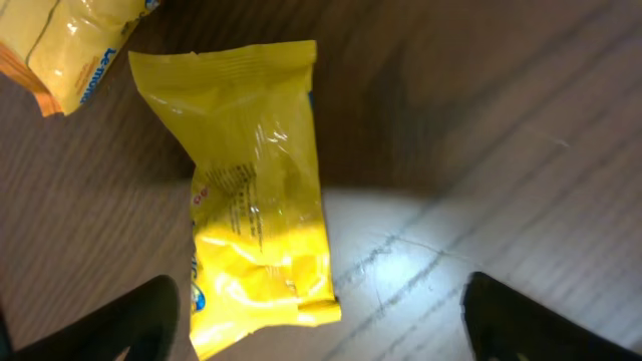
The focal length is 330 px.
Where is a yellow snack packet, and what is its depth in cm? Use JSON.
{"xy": [226, 96], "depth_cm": 11.4}
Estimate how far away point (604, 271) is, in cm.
13.9
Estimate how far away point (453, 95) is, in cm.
12.9
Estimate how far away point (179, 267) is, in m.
0.16
